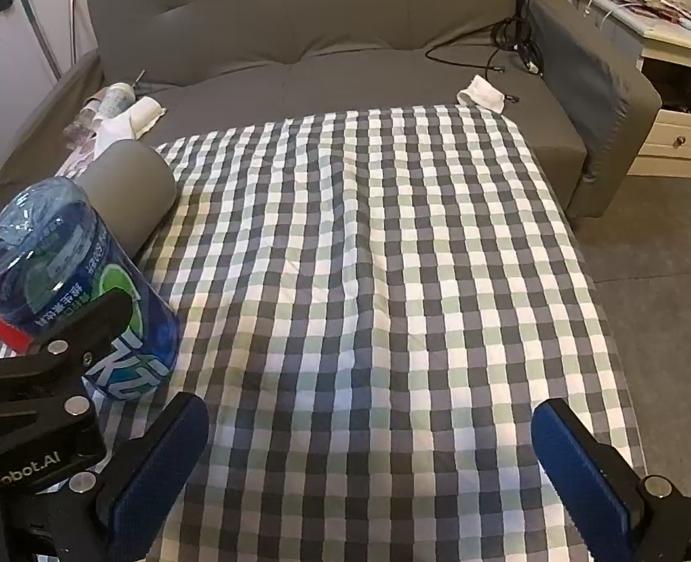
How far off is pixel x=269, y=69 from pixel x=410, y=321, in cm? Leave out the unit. 90.4
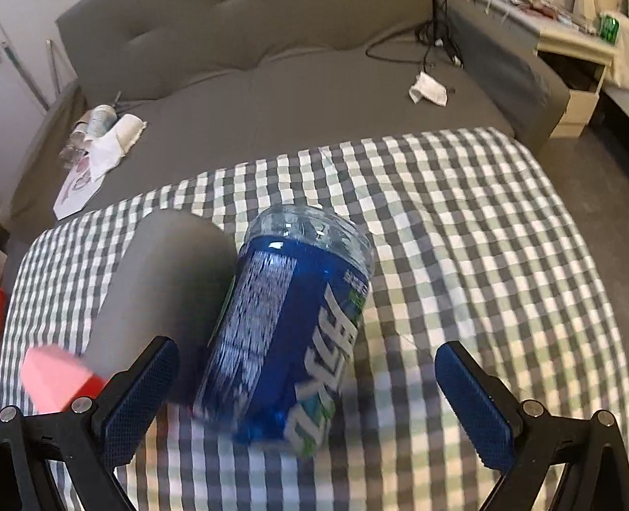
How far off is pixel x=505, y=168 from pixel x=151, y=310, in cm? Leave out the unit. 27.2
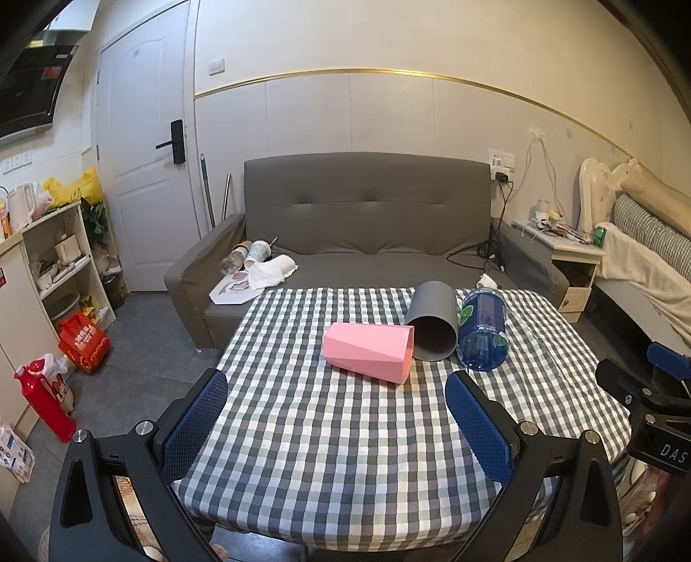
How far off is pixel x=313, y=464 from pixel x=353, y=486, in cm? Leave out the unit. 4.2
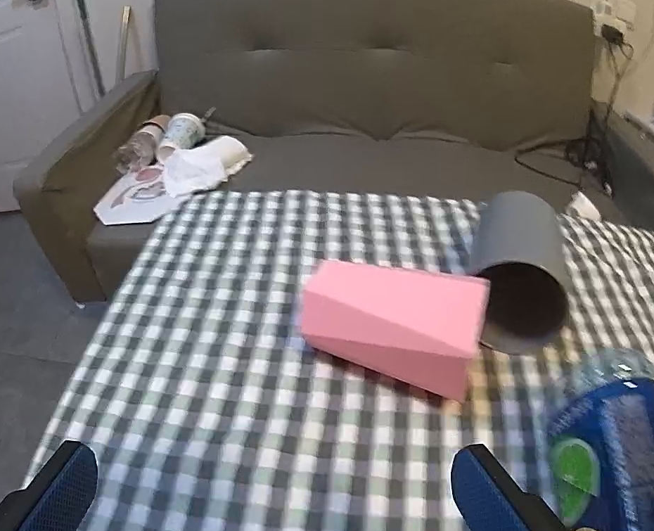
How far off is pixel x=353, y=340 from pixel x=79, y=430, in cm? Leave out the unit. 16.0
